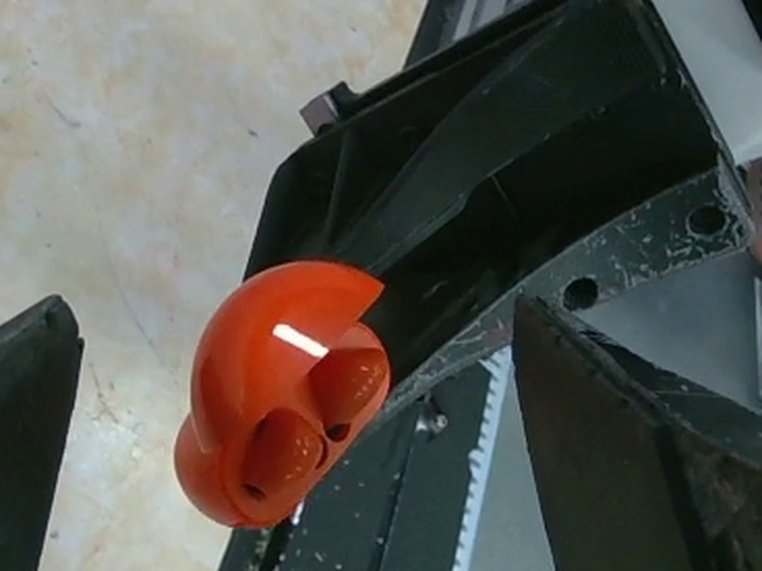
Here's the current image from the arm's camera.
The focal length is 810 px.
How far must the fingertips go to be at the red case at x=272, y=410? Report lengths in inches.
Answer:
0.7 in
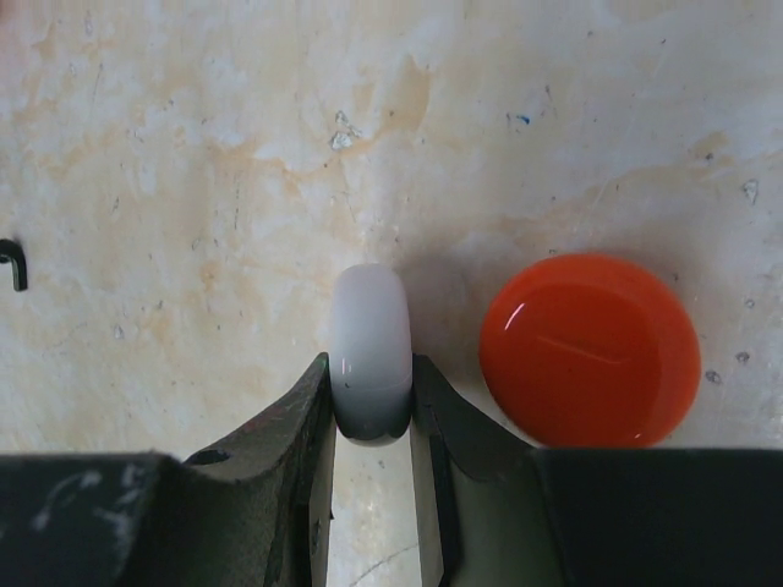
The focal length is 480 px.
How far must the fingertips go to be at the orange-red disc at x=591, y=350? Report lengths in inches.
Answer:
2.6 in
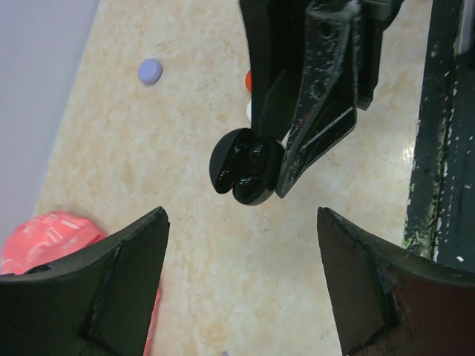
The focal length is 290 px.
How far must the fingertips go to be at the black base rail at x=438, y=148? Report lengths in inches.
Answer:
12.1 in
